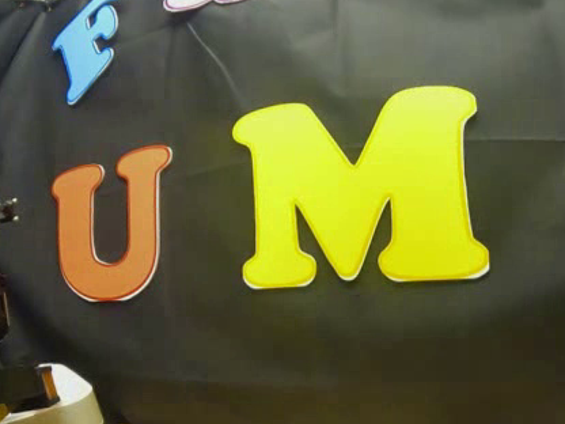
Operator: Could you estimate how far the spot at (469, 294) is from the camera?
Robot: around 54.2 centimetres
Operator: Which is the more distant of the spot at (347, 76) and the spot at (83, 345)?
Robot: the spot at (83, 345)
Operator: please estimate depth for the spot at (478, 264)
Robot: around 53.9 centimetres
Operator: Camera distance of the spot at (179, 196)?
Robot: around 73.7 centimetres
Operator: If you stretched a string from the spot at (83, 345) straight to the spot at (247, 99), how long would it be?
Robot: around 63.2 centimetres
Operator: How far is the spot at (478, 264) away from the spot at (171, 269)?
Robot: around 49.6 centimetres
